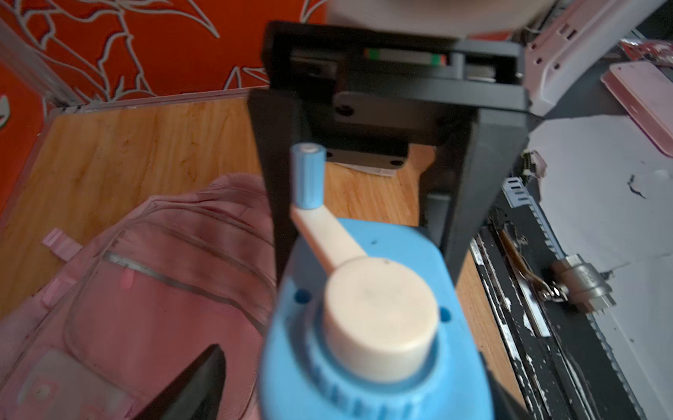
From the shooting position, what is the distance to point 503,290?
36.2 centimetres

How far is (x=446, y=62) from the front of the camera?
0.100m

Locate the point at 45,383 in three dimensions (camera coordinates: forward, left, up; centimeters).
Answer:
(25.5, 28.9, -16.1)

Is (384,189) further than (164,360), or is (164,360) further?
(384,189)

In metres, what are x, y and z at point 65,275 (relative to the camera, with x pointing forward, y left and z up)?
(0.310, 0.329, -0.074)

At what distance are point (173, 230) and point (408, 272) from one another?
283 millimetres

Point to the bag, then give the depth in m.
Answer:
(138, 298), 0.267 m

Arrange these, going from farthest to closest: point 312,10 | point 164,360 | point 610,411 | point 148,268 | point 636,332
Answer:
point 312,10 → point 636,332 → point 610,411 → point 148,268 → point 164,360

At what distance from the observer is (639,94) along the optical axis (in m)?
0.490

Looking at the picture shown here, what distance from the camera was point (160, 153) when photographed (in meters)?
0.459

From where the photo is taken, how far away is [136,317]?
0.863 ft

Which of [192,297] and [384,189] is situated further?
[384,189]

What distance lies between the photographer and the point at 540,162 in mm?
443

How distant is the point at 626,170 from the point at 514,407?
0.594 meters

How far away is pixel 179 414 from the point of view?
0.071 metres

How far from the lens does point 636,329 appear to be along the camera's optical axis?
0.339 metres

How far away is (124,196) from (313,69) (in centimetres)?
46.6

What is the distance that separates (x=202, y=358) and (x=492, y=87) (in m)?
0.131
